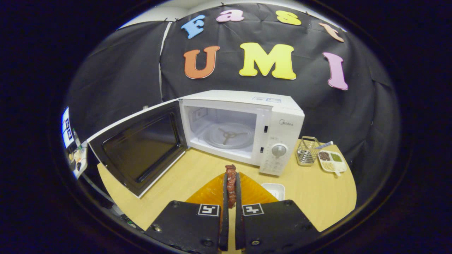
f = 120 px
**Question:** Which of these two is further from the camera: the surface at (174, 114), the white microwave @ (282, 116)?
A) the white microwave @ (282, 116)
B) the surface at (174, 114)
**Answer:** B

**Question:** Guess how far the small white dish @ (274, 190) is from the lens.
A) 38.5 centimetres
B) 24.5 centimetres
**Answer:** B

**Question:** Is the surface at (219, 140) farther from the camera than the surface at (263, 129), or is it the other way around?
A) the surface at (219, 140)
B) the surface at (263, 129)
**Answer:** A

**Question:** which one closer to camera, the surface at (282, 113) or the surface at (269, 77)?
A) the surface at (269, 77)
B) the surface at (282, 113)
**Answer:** B

